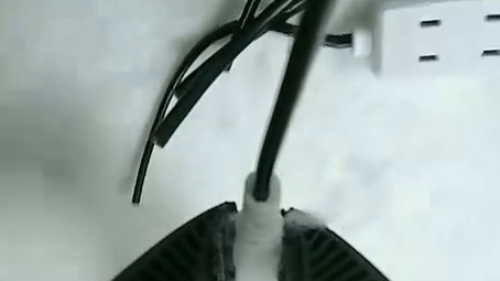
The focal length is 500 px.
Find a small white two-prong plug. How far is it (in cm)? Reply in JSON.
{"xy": [254, 263], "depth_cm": 12.3}
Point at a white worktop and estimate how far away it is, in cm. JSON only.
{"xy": [30, 28], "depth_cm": 19.1}
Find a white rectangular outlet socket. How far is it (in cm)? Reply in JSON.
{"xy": [437, 32], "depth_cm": 17.2}
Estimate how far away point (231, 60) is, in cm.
18.8
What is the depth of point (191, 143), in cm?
21.1
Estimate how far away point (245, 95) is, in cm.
20.2
